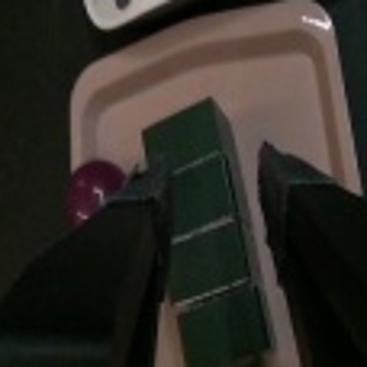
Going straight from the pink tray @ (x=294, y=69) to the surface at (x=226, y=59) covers 3.7 cm.
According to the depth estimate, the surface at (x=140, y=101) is 28.5 cm from the camera.
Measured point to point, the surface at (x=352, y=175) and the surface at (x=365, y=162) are 1.2 cm apart.
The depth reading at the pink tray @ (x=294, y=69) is 25.7 cm.
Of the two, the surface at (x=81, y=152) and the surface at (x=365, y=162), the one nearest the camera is the surface at (x=365, y=162).
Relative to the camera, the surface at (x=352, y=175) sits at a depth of 23.1 cm.
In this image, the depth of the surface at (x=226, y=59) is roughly 27.2 cm.
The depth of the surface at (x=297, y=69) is 25.7 cm.
